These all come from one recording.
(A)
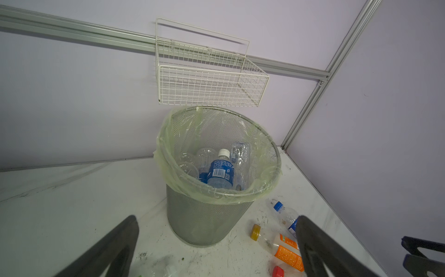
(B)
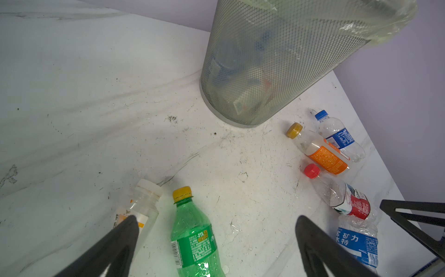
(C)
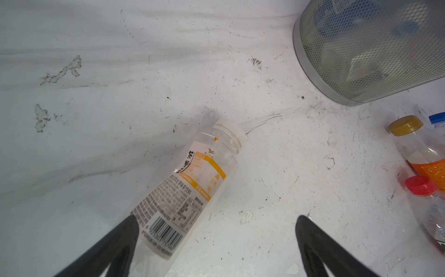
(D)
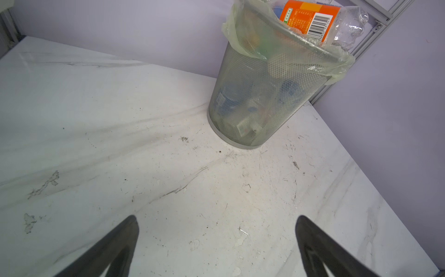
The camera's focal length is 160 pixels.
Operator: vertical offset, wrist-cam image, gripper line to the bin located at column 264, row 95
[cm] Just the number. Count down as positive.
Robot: -1.1
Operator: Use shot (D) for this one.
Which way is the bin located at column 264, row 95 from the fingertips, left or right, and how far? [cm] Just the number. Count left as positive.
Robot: -10.0
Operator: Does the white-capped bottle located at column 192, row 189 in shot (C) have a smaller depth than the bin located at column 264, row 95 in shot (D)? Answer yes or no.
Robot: yes
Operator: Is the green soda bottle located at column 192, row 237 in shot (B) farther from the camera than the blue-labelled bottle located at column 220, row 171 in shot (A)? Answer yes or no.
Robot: no
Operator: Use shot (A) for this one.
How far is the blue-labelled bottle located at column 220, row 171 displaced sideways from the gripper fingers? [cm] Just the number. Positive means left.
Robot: -0.9
